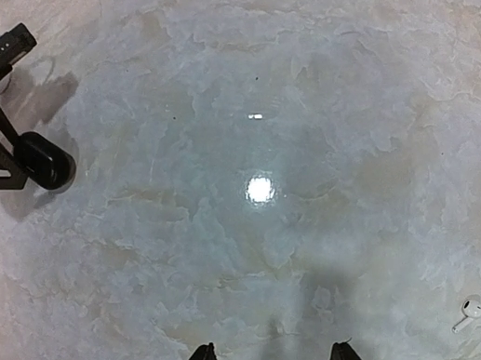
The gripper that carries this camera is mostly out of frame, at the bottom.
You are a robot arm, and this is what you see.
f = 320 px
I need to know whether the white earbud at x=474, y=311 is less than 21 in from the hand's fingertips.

Yes.

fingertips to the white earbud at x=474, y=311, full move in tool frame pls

Right: 6.7 in, down: 3.6 in, forward: 3.6 in.

